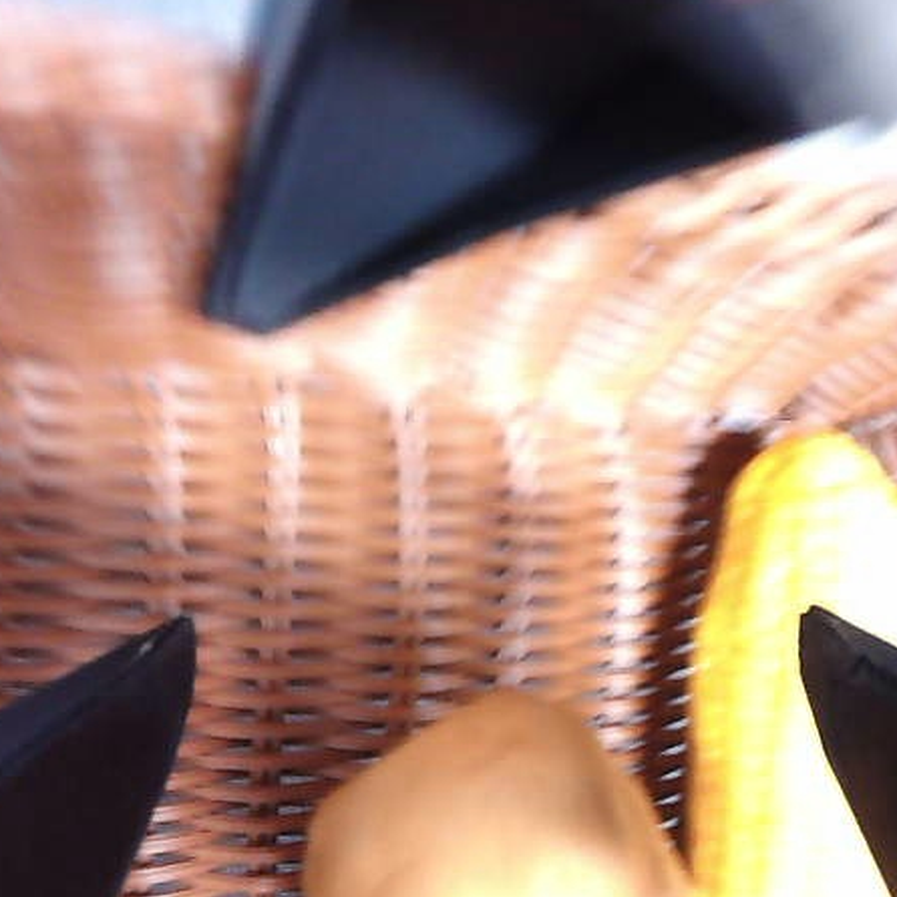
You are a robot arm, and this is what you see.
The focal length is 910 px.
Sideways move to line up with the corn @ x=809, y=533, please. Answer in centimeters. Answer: I'd say 6.8 cm to the right.
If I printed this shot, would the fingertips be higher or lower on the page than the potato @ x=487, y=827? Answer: The fingertips are higher in the shot.
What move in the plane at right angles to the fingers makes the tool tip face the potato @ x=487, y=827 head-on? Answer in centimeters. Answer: The move is 0.2 cm to the left and 1.7 cm down.
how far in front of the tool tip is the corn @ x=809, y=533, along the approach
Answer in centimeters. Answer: 6.8 cm or so.
